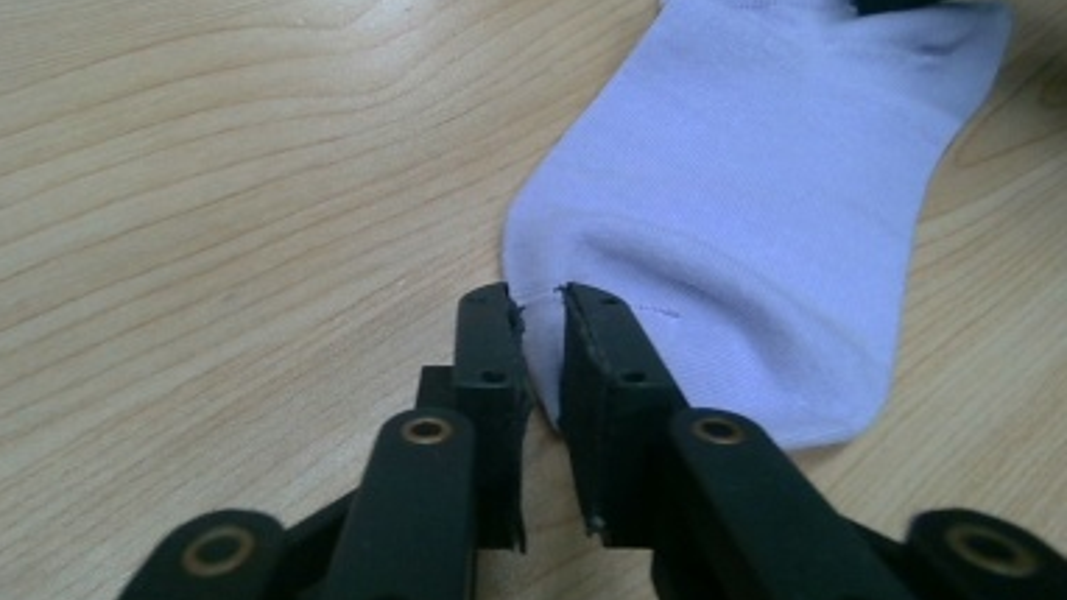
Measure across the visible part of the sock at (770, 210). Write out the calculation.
Actual span ≈ 8.0 cm
Endpoints: (563, 141), (907, 257)
Apparent span = √((907 - 563)² + (257 - 141)²) = 363 px
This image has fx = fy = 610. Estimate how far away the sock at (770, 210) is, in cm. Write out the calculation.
Distance from the camera = focal length · actual span / apparent span = 610 · 8.0 / 363 = 13.4 cm
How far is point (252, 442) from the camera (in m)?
0.101
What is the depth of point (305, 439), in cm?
10.3
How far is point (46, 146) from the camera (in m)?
0.126
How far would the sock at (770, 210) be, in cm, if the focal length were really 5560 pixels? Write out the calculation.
Distance from the camera = focal length · actual span / apparent span = 5560 · 8.0 / 363 = 122.5 cm
